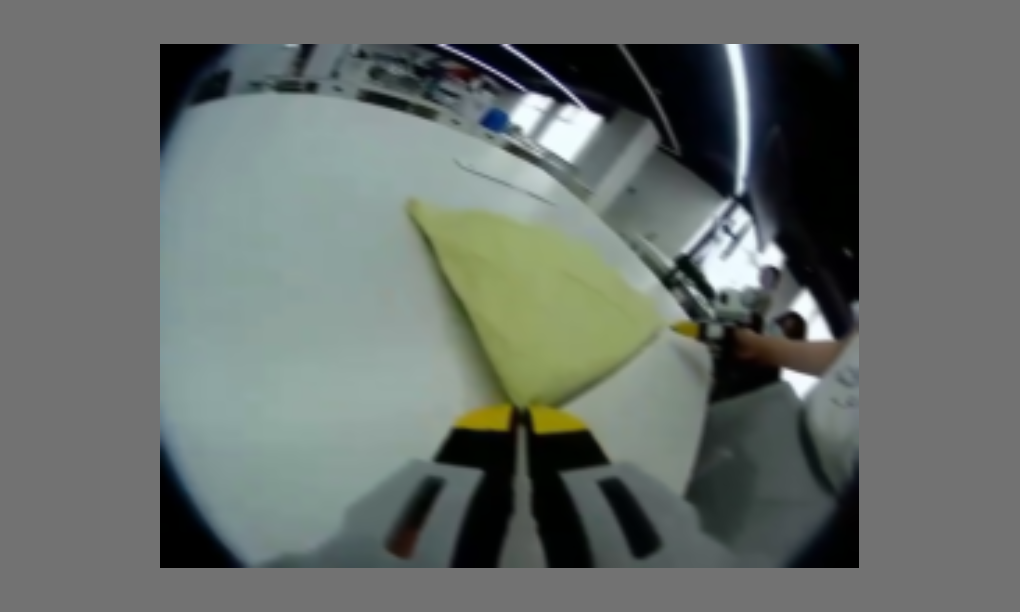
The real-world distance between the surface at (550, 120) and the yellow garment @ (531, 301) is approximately 7.06 metres.
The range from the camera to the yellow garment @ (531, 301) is 0.21 metres.
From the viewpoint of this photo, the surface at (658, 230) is 4.14 metres away.
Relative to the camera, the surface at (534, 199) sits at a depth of 0.51 metres.
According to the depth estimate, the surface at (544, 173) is 1.08 metres from the camera.
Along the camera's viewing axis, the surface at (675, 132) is 2.92 metres out.
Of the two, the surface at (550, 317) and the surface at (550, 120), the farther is the surface at (550, 120).
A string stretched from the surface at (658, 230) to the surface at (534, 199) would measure 4.83 metres.
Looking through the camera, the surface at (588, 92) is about 3.64 metres away.
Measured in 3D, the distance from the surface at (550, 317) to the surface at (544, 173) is 1.10 metres.
